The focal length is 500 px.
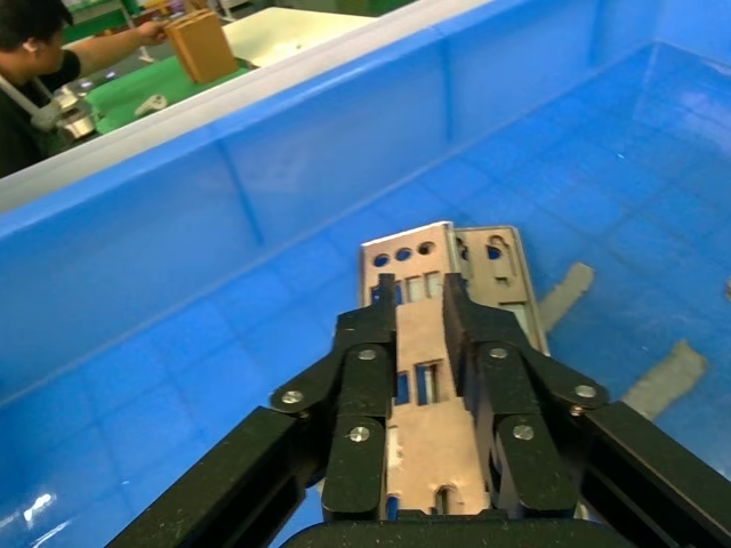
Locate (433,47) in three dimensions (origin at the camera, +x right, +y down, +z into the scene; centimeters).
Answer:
(3.4, -11.1, 24.3)

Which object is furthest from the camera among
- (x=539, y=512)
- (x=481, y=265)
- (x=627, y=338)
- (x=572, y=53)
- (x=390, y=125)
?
(x=572, y=53)

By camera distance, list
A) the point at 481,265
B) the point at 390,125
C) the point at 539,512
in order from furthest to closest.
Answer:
the point at 390,125 > the point at 481,265 > the point at 539,512

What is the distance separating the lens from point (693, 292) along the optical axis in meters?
0.21

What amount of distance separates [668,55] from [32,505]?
1.419ft

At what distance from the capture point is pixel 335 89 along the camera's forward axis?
0.23 metres

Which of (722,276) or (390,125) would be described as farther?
(390,125)

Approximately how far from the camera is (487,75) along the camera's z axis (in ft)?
0.91

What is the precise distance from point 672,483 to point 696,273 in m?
0.17

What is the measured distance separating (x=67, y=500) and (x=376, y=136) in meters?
0.20

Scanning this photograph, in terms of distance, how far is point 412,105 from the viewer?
257mm

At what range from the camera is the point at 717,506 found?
0.07m

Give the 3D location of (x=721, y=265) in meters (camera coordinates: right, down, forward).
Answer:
(0.160, -0.004, 0.216)

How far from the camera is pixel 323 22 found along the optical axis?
116.69 inches

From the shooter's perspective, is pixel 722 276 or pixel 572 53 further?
pixel 572 53

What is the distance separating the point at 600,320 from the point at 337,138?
5.76 inches

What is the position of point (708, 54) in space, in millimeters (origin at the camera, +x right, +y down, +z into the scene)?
(224, -144, 313)

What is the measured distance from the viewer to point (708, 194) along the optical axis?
24.4cm

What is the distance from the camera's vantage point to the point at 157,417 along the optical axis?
20.6 centimetres

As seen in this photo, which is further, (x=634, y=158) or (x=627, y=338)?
(x=634, y=158)

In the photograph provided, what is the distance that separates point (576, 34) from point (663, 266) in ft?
0.54

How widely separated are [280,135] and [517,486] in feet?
0.60

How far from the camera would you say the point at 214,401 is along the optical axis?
0.21m
